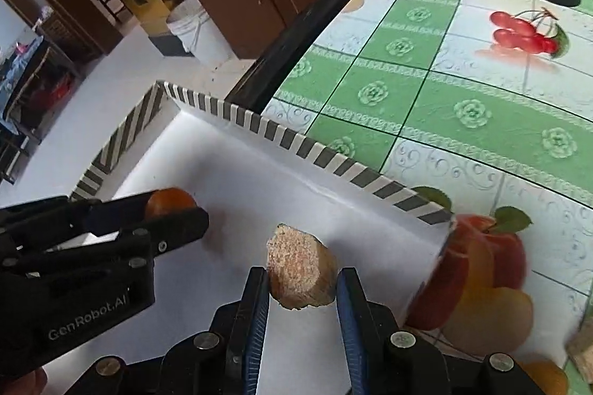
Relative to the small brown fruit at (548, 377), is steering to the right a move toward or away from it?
toward
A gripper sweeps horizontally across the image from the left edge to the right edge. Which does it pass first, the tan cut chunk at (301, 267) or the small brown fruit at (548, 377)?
the tan cut chunk
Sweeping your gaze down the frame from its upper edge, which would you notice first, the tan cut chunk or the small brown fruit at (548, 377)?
the tan cut chunk
